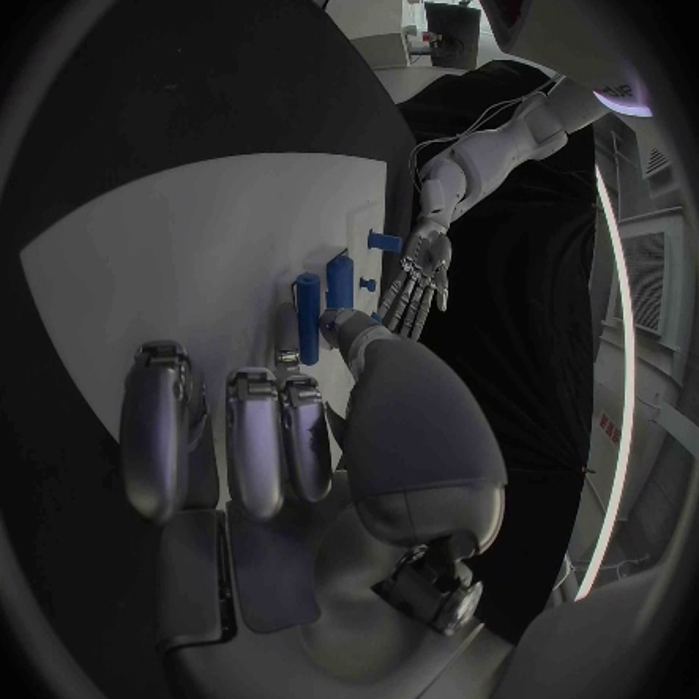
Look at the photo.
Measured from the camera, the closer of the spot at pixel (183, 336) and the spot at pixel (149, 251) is the spot at pixel (149, 251).
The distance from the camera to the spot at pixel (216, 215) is 8.7 cm.
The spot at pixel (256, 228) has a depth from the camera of 11.3 cm.
